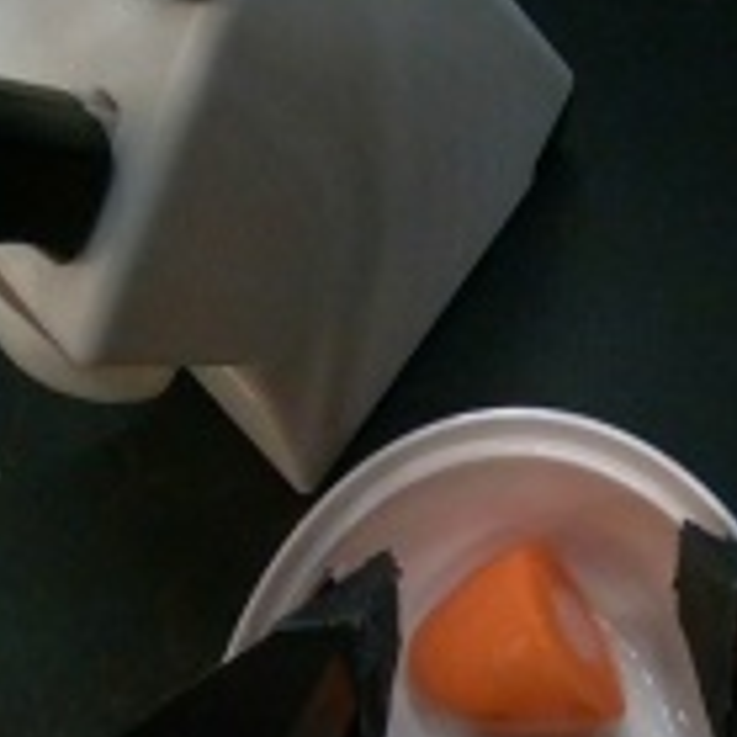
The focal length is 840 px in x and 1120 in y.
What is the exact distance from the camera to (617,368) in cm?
17.1

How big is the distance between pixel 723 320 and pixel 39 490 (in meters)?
0.14

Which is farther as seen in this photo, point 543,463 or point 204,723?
point 543,463

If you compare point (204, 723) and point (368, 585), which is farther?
point (368, 585)

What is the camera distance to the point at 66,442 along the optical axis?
180 mm

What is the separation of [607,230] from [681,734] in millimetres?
82

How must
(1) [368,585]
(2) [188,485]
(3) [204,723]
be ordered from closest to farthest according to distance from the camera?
(3) [204,723] < (1) [368,585] < (2) [188,485]

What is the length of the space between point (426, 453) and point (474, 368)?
0.122 ft

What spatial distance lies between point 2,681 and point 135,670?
2.5 centimetres

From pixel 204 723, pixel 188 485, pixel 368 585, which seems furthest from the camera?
pixel 188 485

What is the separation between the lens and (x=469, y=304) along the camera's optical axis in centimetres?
17.9

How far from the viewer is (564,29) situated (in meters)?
0.20

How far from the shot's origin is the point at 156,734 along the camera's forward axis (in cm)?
9.1

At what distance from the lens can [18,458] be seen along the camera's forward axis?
180 millimetres

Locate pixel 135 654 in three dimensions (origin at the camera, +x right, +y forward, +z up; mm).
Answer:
(-44, 165, -41)

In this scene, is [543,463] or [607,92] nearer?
[543,463]

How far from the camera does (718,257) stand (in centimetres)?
17.7

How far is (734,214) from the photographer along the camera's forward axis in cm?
18.0

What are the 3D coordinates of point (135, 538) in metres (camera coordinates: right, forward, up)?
(-0.046, 0.172, -0.026)

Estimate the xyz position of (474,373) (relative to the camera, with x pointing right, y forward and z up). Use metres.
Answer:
(0.022, 0.174, -0.001)

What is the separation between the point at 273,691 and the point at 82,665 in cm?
8.2

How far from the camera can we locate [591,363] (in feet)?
0.56

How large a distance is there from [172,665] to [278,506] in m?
0.03
